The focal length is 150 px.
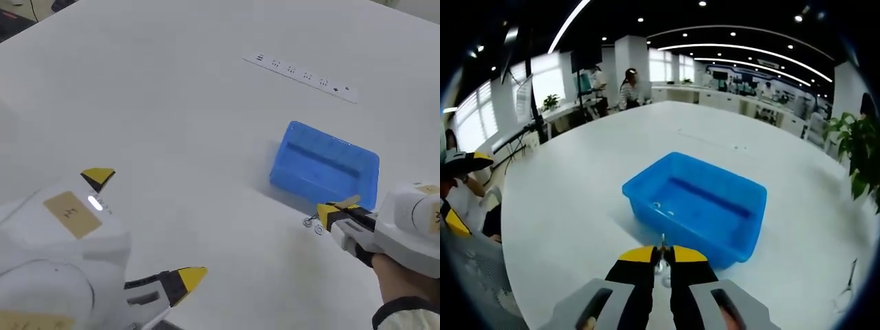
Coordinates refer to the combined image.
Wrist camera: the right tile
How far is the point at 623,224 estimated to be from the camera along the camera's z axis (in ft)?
0.637

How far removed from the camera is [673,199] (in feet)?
0.757

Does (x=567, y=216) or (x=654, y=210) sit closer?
(x=654, y=210)

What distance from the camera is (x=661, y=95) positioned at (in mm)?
2799

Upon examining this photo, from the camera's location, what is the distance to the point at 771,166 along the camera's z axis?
304mm

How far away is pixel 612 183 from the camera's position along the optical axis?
0.869 feet

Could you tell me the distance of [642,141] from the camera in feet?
1.346

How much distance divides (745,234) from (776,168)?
24.8 cm

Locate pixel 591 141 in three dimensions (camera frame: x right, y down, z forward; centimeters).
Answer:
(-23.6, -11.9, 44.0)

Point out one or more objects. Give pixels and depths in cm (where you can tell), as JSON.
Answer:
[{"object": "tweezers", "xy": [661, 242]}, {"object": "blue container", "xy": [715, 227], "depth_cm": 18.4}]

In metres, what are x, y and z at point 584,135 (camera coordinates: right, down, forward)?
(-0.302, -0.163, 0.498)

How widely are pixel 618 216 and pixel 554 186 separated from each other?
184mm

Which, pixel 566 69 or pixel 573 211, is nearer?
pixel 573 211

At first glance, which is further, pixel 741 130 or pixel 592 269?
pixel 741 130

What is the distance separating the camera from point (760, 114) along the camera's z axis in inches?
130.21

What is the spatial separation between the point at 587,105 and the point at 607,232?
2.099 m

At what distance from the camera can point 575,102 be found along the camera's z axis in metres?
1.917

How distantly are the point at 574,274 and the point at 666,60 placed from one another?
6256mm
